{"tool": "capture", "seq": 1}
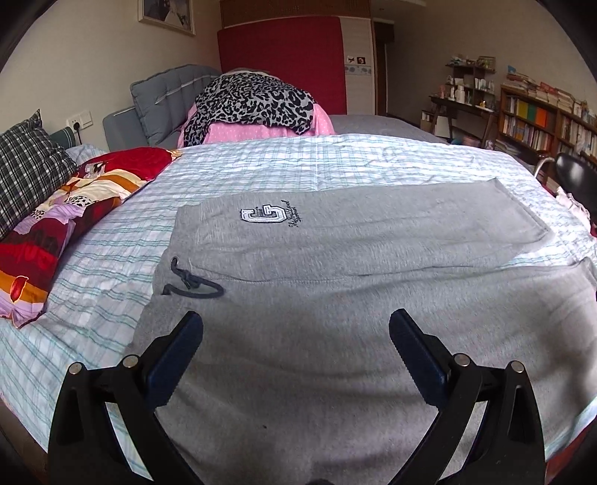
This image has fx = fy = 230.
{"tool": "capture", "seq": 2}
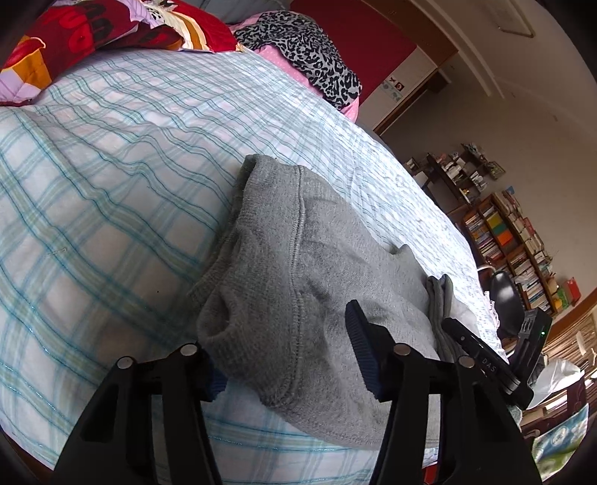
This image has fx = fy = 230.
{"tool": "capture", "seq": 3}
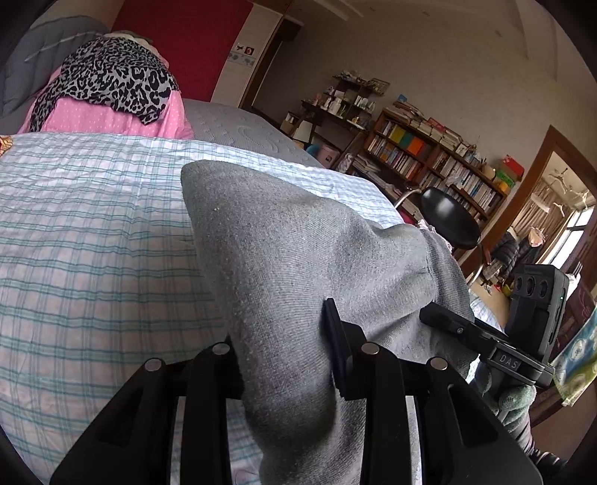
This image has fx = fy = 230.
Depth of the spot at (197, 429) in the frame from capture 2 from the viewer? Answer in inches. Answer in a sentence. The spot at (197, 429) in the frame from capture 2 sits about 1.6 in away.
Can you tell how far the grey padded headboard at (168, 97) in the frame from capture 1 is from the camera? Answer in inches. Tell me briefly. That's 41.4 in.
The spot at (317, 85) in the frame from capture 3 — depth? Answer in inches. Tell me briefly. It's roughly 124.3 in from the lens.
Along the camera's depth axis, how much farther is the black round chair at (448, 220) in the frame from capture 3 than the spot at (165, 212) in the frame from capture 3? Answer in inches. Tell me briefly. About 29.4 in.
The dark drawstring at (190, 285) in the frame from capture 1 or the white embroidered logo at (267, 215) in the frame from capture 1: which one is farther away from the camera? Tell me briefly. The white embroidered logo is further.
